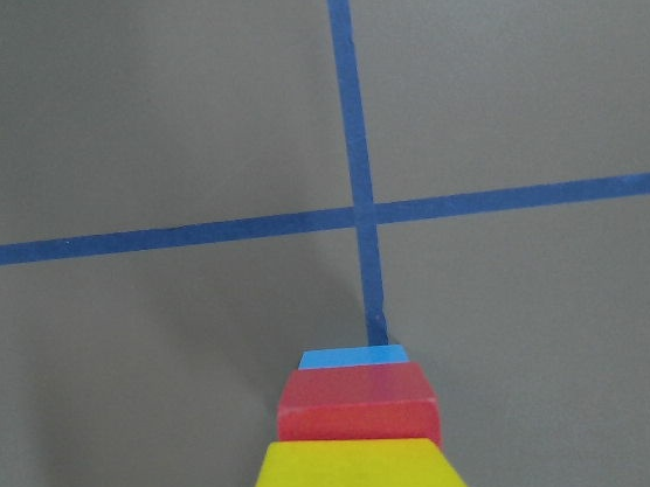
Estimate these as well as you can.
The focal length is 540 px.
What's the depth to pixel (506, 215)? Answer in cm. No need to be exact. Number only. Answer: 26
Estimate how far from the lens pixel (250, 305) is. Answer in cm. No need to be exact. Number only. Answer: 27
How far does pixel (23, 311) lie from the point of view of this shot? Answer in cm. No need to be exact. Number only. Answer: 27
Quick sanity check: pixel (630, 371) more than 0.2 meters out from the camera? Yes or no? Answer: Yes
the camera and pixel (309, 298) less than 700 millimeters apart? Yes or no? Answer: Yes
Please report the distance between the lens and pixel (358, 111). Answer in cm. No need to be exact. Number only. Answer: 26
